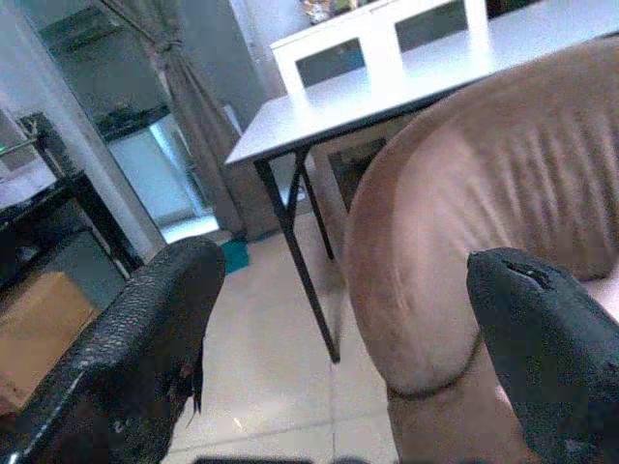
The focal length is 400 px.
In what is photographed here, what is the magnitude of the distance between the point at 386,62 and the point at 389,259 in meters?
0.913

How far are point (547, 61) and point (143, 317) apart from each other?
2.634 ft

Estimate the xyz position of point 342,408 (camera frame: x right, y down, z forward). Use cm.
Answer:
(7.5, 47.5, 105.6)

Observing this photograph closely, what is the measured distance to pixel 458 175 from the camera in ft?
2.104

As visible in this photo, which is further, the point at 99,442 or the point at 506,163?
the point at 506,163

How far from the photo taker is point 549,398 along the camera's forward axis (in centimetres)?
6.9

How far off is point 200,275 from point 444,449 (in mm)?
570

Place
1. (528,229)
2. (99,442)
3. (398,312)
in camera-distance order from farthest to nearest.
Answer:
(528,229)
(398,312)
(99,442)

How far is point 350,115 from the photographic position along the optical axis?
2.792 feet

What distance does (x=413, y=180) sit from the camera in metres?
0.622

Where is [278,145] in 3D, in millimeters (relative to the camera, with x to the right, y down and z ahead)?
(-78, -182, 845)

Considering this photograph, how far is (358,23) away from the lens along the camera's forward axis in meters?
1.303

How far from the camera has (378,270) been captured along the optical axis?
1.842ft

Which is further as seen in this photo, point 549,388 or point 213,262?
point 213,262

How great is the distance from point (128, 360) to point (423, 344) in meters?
0.544

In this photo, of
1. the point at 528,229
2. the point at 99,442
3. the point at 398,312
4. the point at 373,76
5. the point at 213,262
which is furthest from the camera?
the point at 373,76

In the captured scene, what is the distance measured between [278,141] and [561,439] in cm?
85.0

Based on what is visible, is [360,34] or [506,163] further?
[360,34]

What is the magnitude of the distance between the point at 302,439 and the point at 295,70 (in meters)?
1.155

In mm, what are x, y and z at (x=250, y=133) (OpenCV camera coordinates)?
(-164, -251, 1026)

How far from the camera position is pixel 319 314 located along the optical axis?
1120 millimetres

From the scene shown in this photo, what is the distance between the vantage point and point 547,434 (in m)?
0.070

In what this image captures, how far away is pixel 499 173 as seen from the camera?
64.9 centimetres
